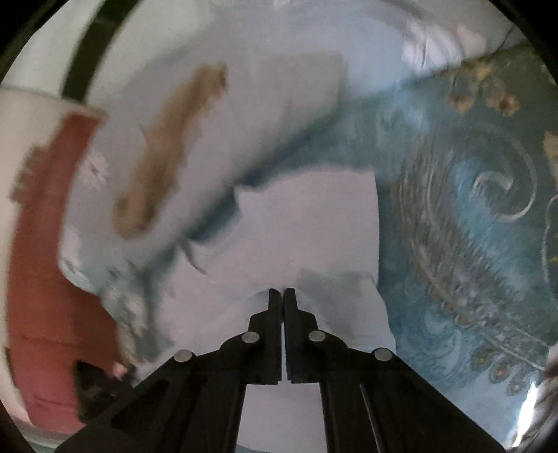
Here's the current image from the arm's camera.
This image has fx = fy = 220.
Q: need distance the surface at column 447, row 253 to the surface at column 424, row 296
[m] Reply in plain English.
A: As the crow flies, the surface at column 447, row 253 to the surface at column 424, row 296 is 0.038 m.
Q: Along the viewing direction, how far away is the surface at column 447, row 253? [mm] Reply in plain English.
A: In camera coordinates, the surface at column 447, row 253 has a depth of 126 mm.
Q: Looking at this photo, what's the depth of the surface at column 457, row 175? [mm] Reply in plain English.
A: From the lens, the surface at column 457, row 175 is about 126 mm away.
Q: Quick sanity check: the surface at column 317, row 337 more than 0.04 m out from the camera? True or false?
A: True.
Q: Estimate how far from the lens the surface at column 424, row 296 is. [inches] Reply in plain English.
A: In this image, the depth of the surface at column 424, row 296 is roughly 5.2 in.
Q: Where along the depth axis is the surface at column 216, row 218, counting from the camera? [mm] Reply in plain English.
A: The surface at column 216, row 218 appears at a camera distance of 291 mm.
